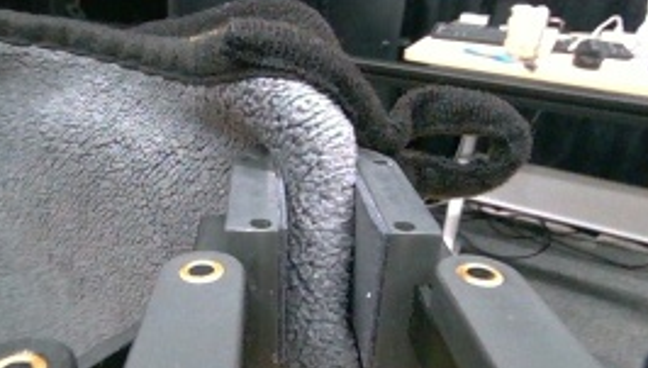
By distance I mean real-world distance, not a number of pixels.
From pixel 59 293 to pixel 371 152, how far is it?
3.31 inches

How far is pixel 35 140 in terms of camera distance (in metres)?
0.131

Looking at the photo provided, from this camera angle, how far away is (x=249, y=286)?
7.7 cm

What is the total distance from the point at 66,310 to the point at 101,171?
0.036 metres

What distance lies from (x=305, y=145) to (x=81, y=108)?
0.214ft

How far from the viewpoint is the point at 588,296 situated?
5.448 feet

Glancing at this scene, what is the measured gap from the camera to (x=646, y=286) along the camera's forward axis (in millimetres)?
1737

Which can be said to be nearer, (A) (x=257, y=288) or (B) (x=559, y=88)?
(A) (x=257, y=288)

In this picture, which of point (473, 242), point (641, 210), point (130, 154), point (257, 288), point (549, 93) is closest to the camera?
point (257, 288)

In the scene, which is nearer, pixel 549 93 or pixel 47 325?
pixel 47 325

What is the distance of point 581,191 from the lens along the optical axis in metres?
1.535

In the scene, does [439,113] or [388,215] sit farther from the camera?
[439,113]

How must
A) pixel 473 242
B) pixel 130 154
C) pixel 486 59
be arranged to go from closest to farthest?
pixel 130 154 < pixel 486 59 < pixel 473 242

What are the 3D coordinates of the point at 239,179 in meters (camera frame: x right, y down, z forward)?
(-0.015, -0.001, 0.091)

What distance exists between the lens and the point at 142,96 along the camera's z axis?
11.7cm

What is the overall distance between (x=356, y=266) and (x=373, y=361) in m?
0.015

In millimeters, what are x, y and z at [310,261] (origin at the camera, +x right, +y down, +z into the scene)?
(-3, 13, 90)

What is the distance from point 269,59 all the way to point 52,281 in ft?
0.267

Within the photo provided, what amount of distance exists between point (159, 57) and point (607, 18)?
1.551 metres

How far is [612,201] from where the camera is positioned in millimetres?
1515

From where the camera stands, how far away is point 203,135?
10.8 cm

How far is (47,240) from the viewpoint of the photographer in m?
0.129

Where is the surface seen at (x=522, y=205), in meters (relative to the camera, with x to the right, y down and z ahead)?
(0.573, 0.063, 1.617)
